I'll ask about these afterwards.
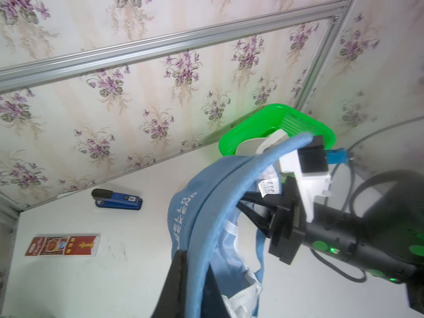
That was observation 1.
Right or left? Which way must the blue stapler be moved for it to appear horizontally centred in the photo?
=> Right.
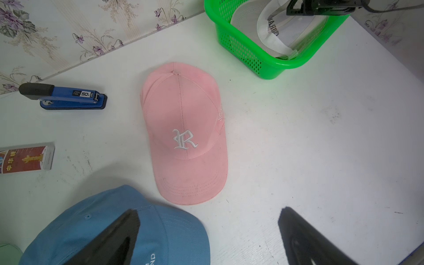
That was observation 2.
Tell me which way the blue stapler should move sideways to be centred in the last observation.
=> Right.
